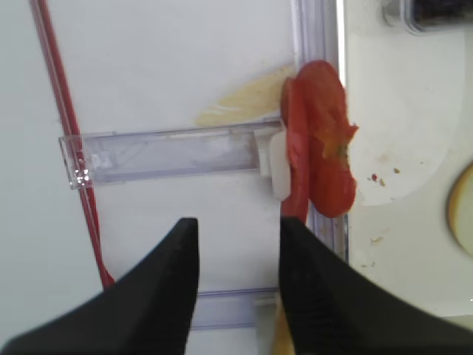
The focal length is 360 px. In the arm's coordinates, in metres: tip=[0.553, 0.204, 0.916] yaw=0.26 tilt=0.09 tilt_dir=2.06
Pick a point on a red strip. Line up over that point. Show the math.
Red strip: at (41, 16)
Where the gripper would land: (241, 145)
Gap right in the image ~ -0.128 m
Gap up in the image ~ 0.085 m
Image right, in the arm's axes = (cos(yaw), sin(yaw)) = (cos(0.26), sin(0.26)) = (0.966, 0.257)
Image up, in the arm's axes = (-sin(yaw), cos(yaw)) = (-0.257, 0.966)
Move = gap right * image right + gap up * image up = -0.128 * (0.966, 0.257) + 0.085 * (-0.257, 0.966) = (-0.145, 0.049) m
Goal = tip + move = (0.553, 0.204) + (-0.145, 0.049) = (0.408, 0.253) m
Distance to move = sqrt((-0.145)**2 + 0.049**2) = 0.153 m
Lined up to begin with (within 0.02 m)? 0.153 >= 0.02, so no
